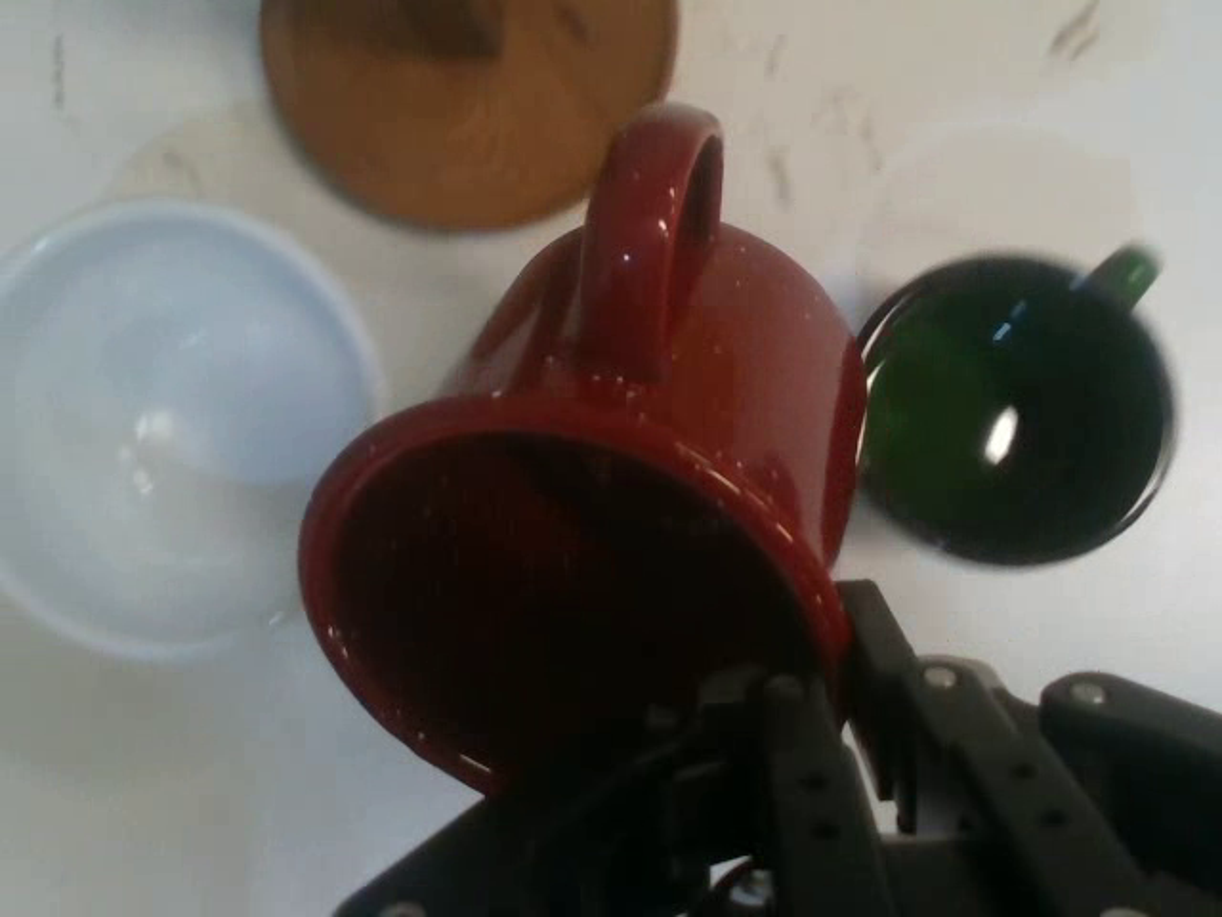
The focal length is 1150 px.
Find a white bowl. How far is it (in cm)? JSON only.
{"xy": [188, 373], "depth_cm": 41.8}
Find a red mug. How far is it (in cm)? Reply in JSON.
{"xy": [596, 530], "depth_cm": 23.2}
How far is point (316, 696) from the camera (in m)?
0.421
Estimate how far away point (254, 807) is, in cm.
42.3
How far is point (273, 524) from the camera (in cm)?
41.8
